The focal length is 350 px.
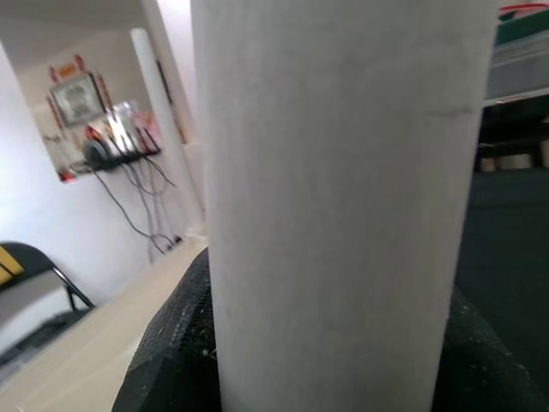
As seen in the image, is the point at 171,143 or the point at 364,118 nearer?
the point at 364,118

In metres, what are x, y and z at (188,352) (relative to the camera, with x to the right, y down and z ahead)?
(-0.014, 0.026, 0.059)

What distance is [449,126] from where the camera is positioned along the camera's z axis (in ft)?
0.173

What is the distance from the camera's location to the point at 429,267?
2.31 inches

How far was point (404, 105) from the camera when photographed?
50mm

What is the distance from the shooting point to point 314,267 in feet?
0.185

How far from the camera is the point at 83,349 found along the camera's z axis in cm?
44.4

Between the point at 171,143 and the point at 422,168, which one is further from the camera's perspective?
the point at 171,143

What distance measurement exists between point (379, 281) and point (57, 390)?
1.475 ft

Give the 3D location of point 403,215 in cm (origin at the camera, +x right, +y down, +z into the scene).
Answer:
(2.0, 0.2, 5.5)

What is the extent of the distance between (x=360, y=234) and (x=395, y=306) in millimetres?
15

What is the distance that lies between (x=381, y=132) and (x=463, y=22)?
0.019m

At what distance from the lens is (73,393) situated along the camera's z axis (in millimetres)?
372

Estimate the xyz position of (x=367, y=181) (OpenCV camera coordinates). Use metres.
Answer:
(0.014, -0.003, 0.053)

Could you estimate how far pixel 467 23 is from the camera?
0.049 metres

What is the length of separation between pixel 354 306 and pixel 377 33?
0.041 meters

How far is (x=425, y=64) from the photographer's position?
49 mm

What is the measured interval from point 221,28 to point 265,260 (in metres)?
0.036

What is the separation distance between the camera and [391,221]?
2.14 inches

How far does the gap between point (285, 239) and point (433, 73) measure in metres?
0.033

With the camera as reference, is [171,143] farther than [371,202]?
Yes
